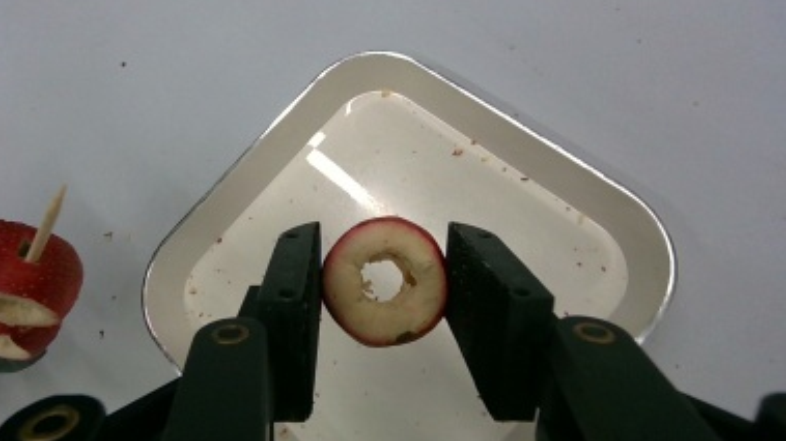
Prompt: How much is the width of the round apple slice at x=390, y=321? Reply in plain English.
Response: The width across the round apple slice at x=390, y=321 works out to 2.2 cm.

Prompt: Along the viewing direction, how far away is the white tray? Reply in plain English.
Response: The white tray appears at a camera distance of 19.0 cm.

